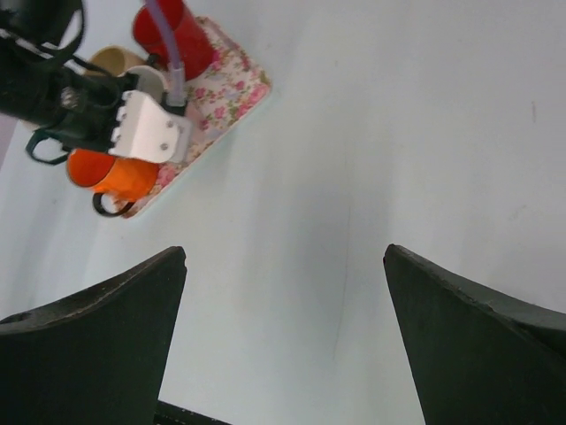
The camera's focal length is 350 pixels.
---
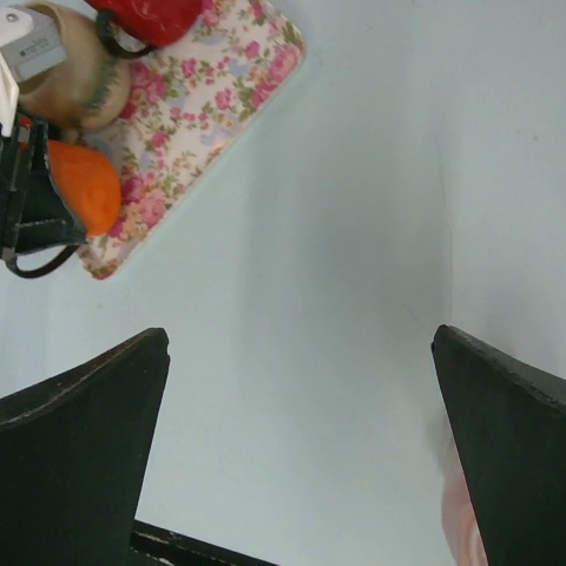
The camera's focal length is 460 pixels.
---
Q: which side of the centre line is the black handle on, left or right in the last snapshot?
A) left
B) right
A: A)
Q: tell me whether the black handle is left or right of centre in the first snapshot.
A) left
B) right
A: A)
